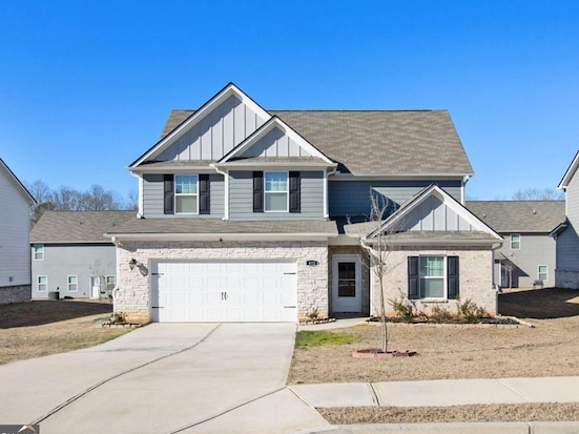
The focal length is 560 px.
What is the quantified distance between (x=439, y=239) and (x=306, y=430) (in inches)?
505

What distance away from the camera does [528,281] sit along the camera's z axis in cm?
4311

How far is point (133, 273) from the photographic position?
1942 centimetres

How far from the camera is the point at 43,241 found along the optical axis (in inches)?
1653

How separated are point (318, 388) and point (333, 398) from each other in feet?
2.39

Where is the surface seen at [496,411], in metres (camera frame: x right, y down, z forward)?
(2.78, 2.61, 7.39)

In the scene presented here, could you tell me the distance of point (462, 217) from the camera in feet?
63.0

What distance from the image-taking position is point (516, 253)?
4279cm

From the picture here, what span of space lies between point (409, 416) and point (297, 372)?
350 centimetres

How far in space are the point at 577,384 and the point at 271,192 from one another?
43.9 ft

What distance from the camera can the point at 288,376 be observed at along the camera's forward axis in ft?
33.2

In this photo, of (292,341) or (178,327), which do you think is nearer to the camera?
(292,341)

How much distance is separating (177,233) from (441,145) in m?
12.0

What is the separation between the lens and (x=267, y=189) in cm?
2061

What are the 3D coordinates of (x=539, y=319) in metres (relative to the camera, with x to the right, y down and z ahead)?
(8.64, 3.56, 18.94)

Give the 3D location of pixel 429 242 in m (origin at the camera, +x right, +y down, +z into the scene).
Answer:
(4.74, 0.85, 18.69)

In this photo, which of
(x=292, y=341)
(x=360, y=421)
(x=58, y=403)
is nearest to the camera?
(x=360, y=421)

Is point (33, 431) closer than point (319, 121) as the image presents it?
Yes

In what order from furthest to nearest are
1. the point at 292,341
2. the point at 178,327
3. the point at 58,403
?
the point at 178,327 > the point at 292,341 > the point at 58,403

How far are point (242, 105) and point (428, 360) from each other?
44.4 ft

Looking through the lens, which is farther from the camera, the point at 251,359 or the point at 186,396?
the point at 251,359

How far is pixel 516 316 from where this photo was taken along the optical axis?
20.0 m

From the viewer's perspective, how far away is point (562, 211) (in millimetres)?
43987
